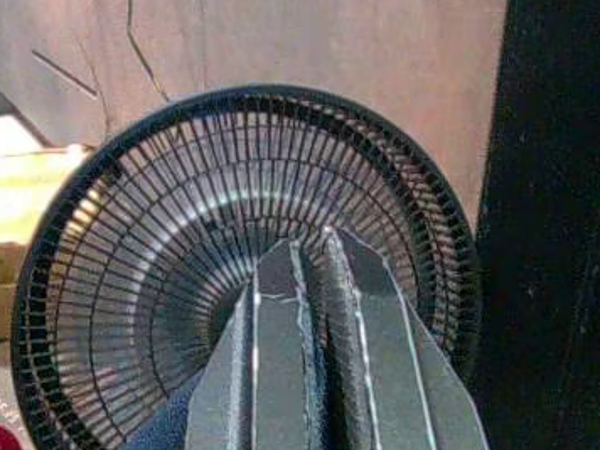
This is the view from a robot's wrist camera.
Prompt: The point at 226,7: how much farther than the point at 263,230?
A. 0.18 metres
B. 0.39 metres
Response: B

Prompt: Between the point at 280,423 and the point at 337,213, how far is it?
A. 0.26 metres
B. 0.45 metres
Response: B

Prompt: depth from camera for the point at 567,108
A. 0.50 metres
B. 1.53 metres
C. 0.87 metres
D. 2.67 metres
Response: A

